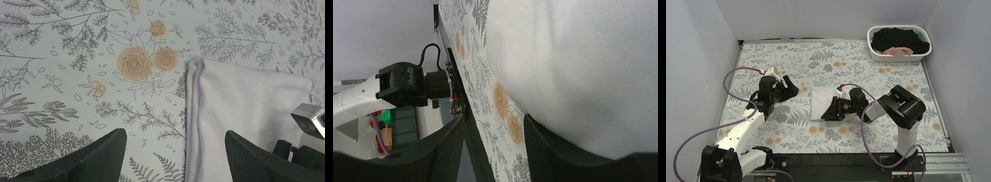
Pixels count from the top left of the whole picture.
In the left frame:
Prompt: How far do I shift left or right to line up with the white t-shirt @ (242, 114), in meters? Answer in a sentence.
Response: That's 0.102 m right.

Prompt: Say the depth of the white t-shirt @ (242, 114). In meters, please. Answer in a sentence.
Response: The white t-shirt @ (242, 114) sits about 0.338 m away.

